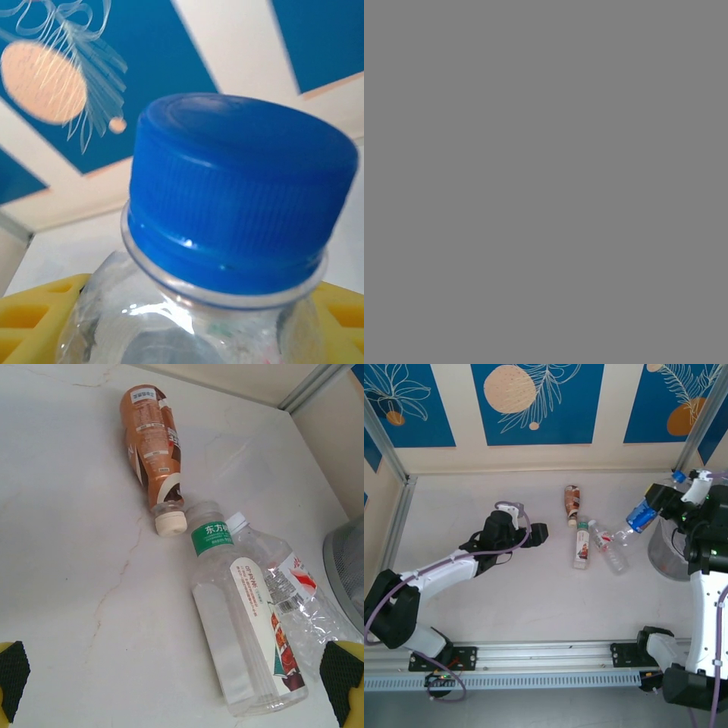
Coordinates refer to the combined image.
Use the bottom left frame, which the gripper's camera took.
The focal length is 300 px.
(1) For a 40 millimetres opening, is the brown bottle @ (x=151, y=440) narrow enough? True or false?
Solution: false
(2) For the log: distance between the crumpled bottle @ (x=292, y=584) and the green-banded bottle @ (x=242, y=629), in mm?
Solution: 91 millimetres
(3) Estimate the distance between the camera and the brown bottle @ (x=151, y=440). Give it in mm.
Solution: 307 millimetres
(4) When you look at this photo, can you tell me which of the two, the green-banded bottle @ (x=242, y=629) or the crumpled bottle @ (x=292, y=584), is positioned farther away from the camera that took it?
Solution: the crumpled bottle
(5) What's your best estimate of how long the brown bottle @ (x=151, y=440) is, in mm?
Solution: 166 millimetres
